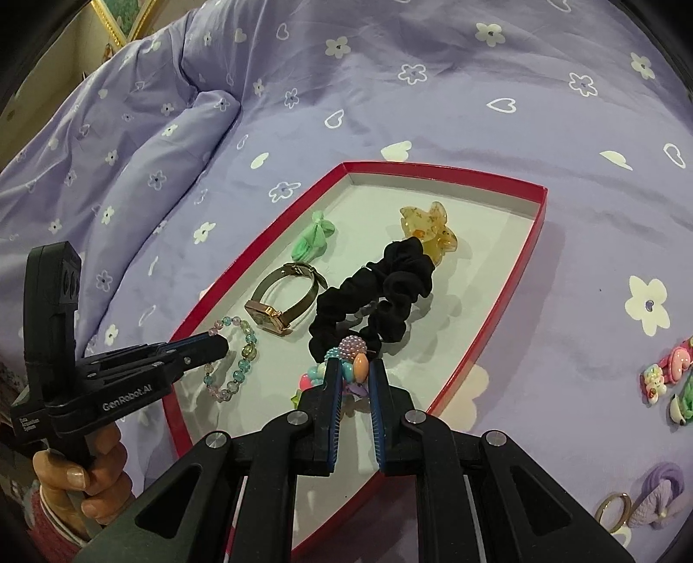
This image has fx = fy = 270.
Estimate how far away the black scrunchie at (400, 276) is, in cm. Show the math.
Real size: about 8.6 cm
Edge pixels: (311, 353), (433, 264)
Size in the image = sqrt((433 - 311)^2 + (353 - 264)^2) = 151 px
Distance = focal length * real size / size in the image = 270 * 8.6 / 151 = 15.4 cm
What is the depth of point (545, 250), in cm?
13.9
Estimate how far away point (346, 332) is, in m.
0.144
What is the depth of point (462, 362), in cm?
10.2
